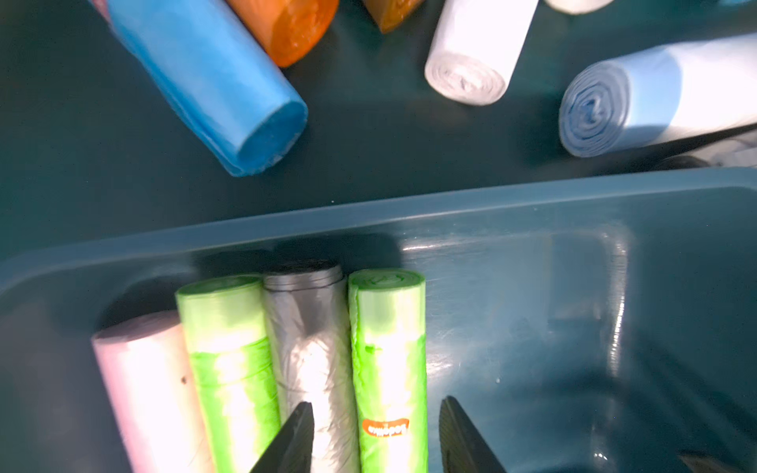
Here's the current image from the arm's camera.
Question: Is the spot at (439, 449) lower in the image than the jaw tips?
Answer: Yes

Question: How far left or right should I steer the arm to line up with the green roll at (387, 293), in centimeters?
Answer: Right by 0.7 cm

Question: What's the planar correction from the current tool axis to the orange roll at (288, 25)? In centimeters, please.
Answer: Left by 3.7 cm, up by 11.9 cm

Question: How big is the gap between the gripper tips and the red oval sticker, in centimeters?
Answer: 5.8 cm

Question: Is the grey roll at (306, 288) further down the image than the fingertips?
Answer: No

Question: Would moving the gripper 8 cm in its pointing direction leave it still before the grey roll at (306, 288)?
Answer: No

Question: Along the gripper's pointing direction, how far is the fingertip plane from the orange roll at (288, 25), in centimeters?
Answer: 8.3 cm

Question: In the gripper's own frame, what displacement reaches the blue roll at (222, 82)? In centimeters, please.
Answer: Left by 6.1 cm, up by 9.7 cm, forward by 6.2 cm

